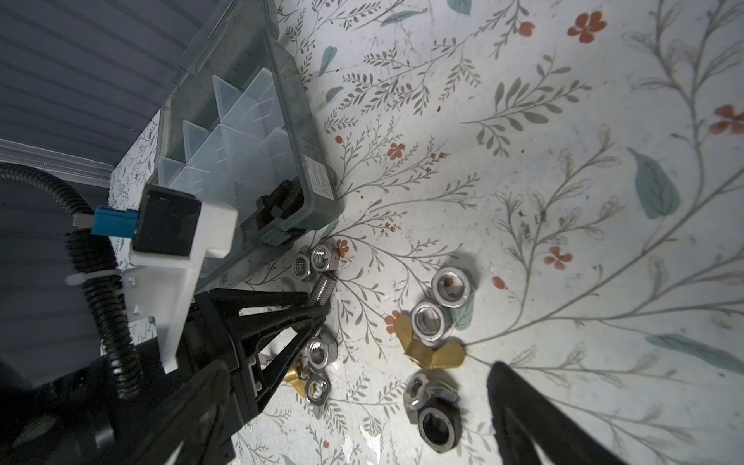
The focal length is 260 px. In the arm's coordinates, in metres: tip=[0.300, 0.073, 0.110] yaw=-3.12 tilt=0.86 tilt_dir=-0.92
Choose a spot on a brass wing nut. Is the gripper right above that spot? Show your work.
Brass wing nut: at (430, 350)
Where the gripper would land: (434, 333)
Offset right in the image ~ -0.004 m
Offset up in the image ~ -0.010 m
Image right, in the arm's axes = (cos(yaw), sin(yaw)) = (cos(-3.12), sin(-3.12)) = (-1.000, -0.022)
Image up, in the arm's axes = (-sin(yaw), cos(yaw)) = (0.022, -1.000)
Move = offset right * image right + offset up * image up = -0.004 * (-1.000, -0.022) + (-0.010) * (0.022, -1.000) = (0.004, 0.010) m
Goal = tip + move = (0.300, 0.073) + (0.004, 0.010) = (0.304, 0.083) m
Distance to move = sqrt(0.004**2 + 0.010**2) = 0.011 m
Lined up (within 0.02 m)? 0.011 < 0.02, so yes
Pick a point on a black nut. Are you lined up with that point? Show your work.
Black nut: at (437, 428)
Where the gripper would land: (434, 333)
Offset right in the image ~ -0.002 m
Offset up in the image ~ -0.052 m
Image right, in the arm's axes = (cos(yaw), sin(yaw)) = (cos(-3.12), sin(-3.12)) = (-1.000, -0.022)
Image up, in the arm's axes = (-sin(yaw), cos(yaw)) = (0.022, -1.000)
Move = offset right * image right + offset up * image up = -0.002 * (-1.000, -0.022) + (-0.052) * (0.022, -1.000) = (0.001, 0.052) m
Goal = tip + move = (0.300, 0.073) + (0.001, 0.052) = (0.301, 0.125) m
Distance to move = sqrt(0.001**2 + 0.052**2) = 0.052 m
Lined up (within 0.02 m)? 0.052 >= 0.02, so no
